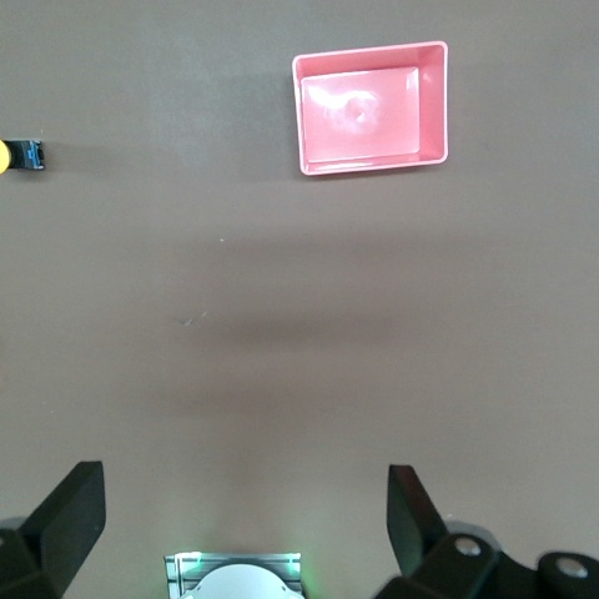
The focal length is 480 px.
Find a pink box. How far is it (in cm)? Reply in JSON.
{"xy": [370, 102], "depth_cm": 51.8}
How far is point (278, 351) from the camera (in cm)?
60.2
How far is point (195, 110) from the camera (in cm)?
52.2
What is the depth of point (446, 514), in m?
0.673
